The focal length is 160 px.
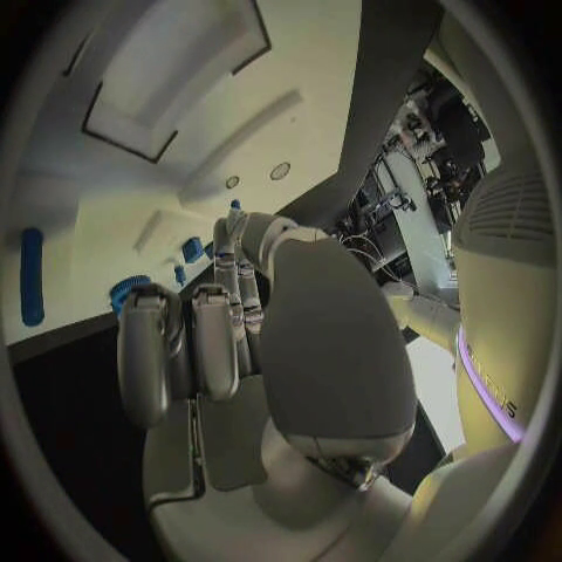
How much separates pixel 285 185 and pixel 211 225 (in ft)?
0.316

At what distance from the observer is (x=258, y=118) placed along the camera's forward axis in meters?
0.084

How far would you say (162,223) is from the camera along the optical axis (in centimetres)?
11.6

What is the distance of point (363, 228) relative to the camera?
1.794ft

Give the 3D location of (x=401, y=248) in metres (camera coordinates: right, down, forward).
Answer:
(1.236, -0.250, 1.301)

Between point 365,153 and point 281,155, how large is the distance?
182 mm

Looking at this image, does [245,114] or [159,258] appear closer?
[245,114]

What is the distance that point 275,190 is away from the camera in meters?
0.181

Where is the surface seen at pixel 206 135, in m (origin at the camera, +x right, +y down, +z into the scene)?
(-0.044, -0.071, 0.076)

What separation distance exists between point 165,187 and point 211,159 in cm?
3.7

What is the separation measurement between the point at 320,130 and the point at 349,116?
36 millimetres

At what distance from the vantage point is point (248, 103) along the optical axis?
0.071 metres

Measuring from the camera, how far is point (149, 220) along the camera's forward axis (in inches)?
4.06

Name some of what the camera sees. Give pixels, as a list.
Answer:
- gear [127,287]

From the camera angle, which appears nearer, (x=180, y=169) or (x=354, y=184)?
(x=180, y=169)

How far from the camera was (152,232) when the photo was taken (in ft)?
0.383

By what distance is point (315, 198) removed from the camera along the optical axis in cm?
28.8

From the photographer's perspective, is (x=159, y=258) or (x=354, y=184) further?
(x=354, y=184)
